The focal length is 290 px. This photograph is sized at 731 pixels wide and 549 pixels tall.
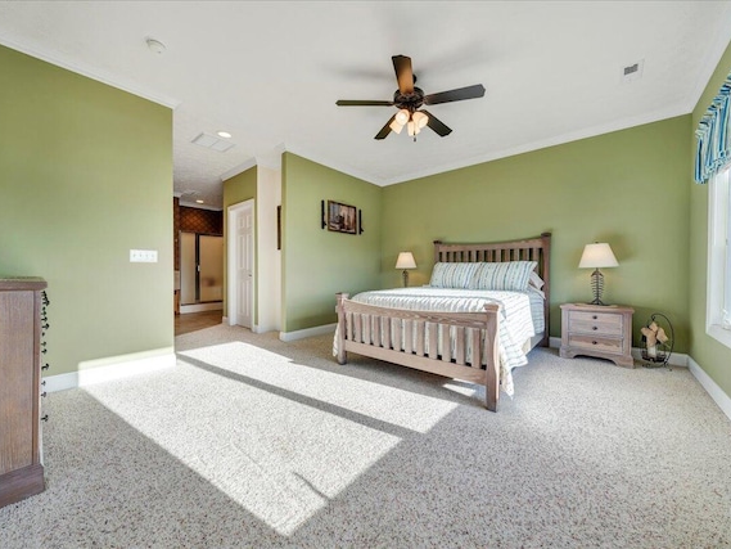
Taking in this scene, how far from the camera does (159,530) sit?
3.63 feet

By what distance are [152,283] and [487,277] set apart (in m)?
3.60

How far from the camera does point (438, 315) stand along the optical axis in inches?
90.4

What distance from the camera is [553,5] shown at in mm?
1788

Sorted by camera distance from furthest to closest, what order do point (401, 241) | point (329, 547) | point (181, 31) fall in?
1. point (401, 241)
2. point (181, 31)
3. point (329, 547)

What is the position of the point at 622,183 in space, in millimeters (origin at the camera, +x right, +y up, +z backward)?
(2853, 1008, -3135)

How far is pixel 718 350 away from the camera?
6.67ft

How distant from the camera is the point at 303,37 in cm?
211

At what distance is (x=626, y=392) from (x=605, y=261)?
1306 mm

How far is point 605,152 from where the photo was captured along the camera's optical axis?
10.6 feet

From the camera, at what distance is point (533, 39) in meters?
2.05

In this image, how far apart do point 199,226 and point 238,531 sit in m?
7.16

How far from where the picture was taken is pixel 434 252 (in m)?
4.58

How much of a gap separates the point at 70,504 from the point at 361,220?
14.5 feet

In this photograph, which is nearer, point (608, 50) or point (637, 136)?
point (608, 50)

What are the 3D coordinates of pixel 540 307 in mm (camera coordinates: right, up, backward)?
(2037, -387, -3323)

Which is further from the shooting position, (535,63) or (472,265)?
(472,265)

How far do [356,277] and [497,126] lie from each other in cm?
296

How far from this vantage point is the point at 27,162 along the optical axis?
230 centimetres

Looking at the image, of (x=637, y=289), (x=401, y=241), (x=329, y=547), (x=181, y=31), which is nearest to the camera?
(x=329, y=547)

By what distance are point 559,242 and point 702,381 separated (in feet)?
5.93

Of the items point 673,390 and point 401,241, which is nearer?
point 673,390

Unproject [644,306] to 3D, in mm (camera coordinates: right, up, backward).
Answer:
(2983, -343, -3012)
